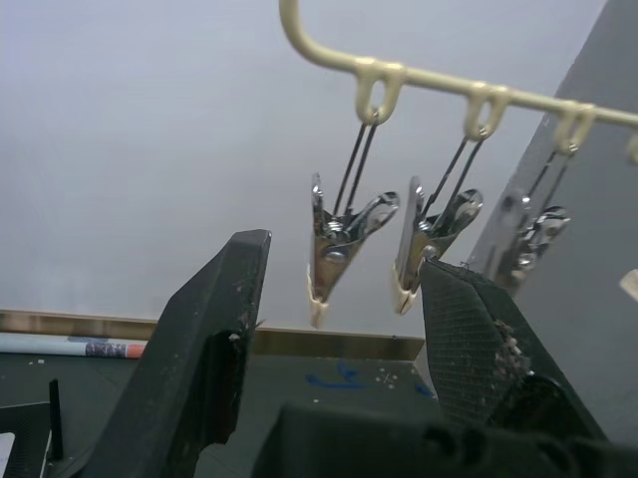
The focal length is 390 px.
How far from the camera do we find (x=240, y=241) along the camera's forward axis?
87 millimetres

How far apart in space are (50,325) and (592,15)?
1370 mm

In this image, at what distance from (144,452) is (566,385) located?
71 mm

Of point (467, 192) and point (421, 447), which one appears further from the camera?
point (467, 192)

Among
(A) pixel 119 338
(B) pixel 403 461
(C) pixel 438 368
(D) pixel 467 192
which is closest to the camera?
(B) pixel 403 461

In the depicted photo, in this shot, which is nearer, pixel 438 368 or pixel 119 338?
pixel 438 368

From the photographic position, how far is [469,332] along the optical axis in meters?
0.08

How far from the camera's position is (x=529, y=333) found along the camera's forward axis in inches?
2.78

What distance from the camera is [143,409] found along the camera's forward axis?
6.9 centimetres

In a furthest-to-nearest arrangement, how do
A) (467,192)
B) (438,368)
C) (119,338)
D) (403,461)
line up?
(119,338)
(467,192)
(438,368)
(403,461)

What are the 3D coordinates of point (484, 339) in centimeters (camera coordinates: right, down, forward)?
(3.1, 1.9, 7.3)

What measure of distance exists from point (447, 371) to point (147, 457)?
2.36 inches

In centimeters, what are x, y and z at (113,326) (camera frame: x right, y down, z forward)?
(-49.2, 21.2, 94.3)

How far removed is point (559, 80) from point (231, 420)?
40.85 inches

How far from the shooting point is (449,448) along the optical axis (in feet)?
0.17

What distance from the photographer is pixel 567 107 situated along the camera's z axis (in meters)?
0.29

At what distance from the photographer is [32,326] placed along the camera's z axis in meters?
0.90

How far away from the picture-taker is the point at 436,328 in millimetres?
94

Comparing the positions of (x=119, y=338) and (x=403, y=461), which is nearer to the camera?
(x=403, y=461)

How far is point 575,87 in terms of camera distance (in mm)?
781

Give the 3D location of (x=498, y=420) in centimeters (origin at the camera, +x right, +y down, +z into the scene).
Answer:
(3.2, 3.2, 6.7)

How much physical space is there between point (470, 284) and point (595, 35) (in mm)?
918

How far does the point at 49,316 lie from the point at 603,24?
1.30 m
